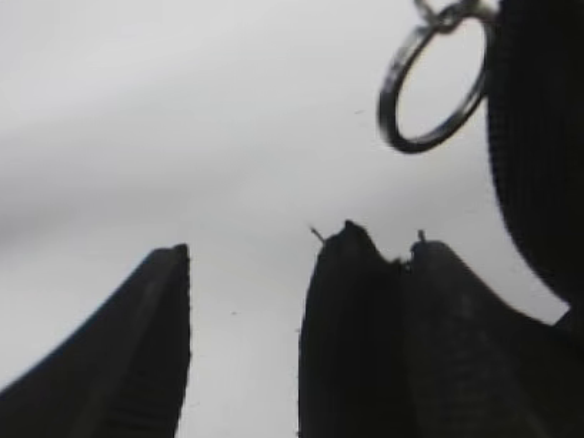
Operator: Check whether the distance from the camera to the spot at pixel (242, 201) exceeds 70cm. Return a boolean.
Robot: false
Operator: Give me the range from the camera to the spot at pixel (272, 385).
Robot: Maybe 32.4cm.
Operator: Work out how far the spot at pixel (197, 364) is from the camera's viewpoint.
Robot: Depth: 34.1cm.
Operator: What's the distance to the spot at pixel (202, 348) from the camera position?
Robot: The depth is 34.5cm.
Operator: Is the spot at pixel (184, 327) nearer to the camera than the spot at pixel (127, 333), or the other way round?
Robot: Going with the spot at pixel (127, 333).
